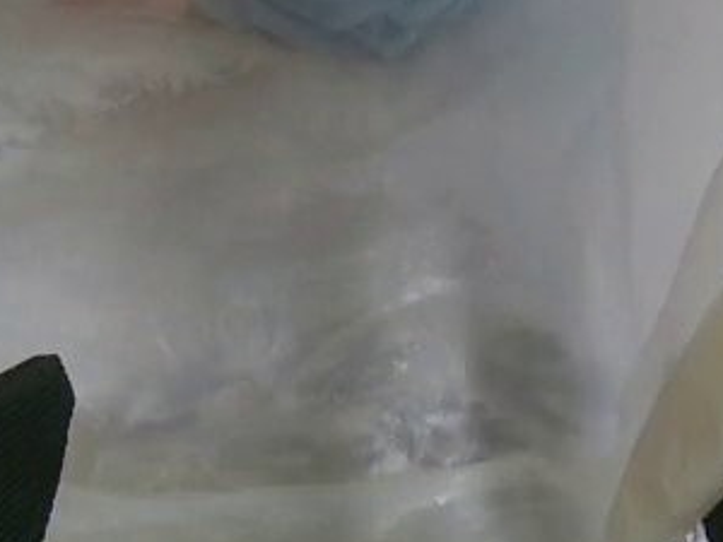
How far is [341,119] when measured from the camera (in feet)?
0.719

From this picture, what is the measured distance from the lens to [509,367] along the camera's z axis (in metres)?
0.197

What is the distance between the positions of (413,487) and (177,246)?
0.225ft

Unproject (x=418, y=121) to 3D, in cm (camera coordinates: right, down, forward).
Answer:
(1.2, -3.2, 21.8)

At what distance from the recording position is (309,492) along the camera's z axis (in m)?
0.191

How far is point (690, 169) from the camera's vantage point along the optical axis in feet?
0.687

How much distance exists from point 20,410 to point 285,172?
0.310 ft

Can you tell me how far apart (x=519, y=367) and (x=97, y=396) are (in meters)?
0.081

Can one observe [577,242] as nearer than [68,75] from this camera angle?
Yes

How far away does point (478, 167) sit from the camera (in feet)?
0.697

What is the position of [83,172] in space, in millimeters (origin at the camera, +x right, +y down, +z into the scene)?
(-59, -21, 220)

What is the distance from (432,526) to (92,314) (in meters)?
0.079

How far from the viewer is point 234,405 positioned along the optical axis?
199 mm

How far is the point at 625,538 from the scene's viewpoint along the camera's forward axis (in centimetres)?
17.8

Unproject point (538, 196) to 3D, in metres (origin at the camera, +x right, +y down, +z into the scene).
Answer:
(0.036, -0.015, 0.210)

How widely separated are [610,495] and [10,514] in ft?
0.343

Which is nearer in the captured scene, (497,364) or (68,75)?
(497,364)

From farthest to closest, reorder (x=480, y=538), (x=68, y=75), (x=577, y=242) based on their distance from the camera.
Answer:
(x=68, y=75) → (x=577, y=242) → (x=480, y=538)

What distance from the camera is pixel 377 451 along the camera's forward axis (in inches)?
7.58

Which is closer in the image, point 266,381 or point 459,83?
point 266,381

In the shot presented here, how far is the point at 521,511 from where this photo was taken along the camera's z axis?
0.606 feet

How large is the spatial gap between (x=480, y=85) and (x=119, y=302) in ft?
0.288

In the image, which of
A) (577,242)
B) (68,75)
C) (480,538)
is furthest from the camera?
(68,75)
